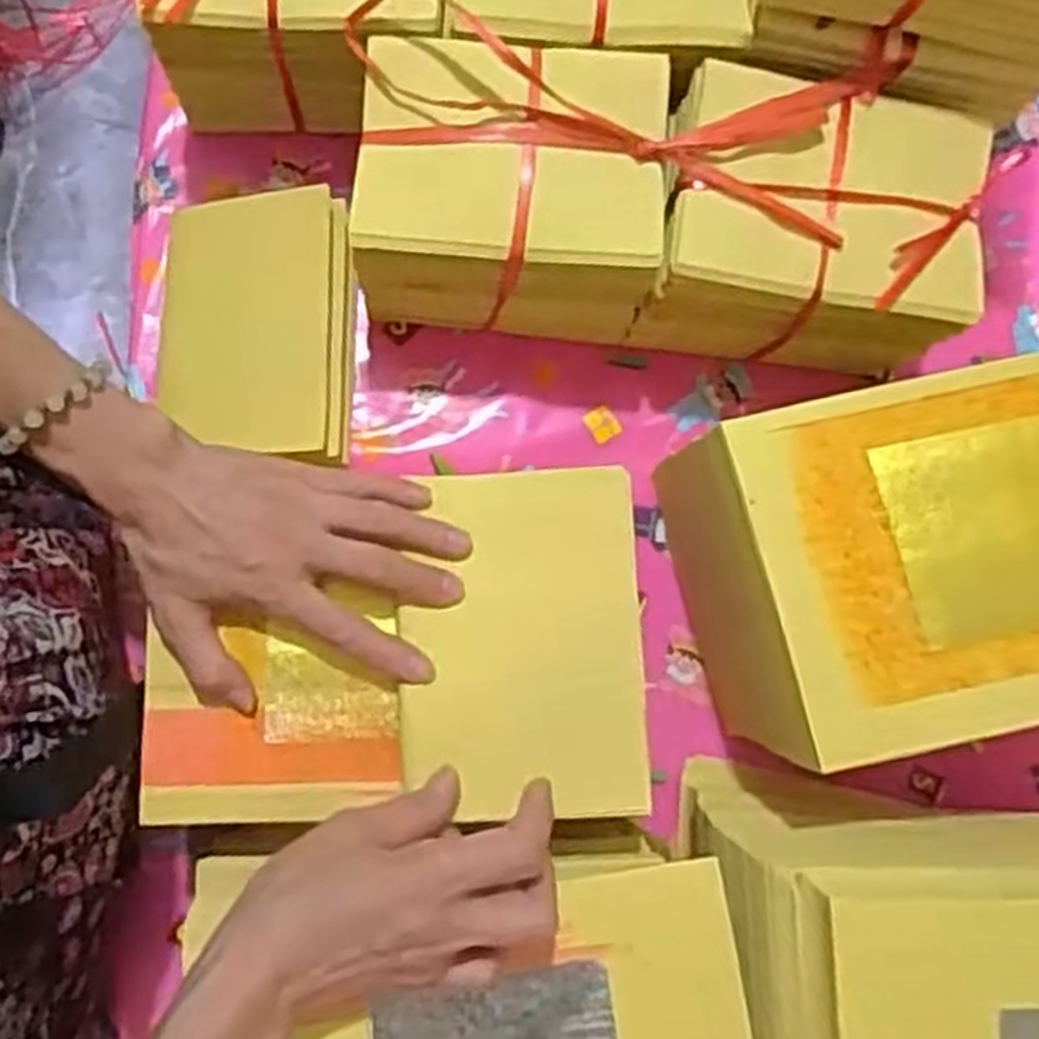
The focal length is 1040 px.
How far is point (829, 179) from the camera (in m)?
0.542
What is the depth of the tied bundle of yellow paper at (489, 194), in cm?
60.3
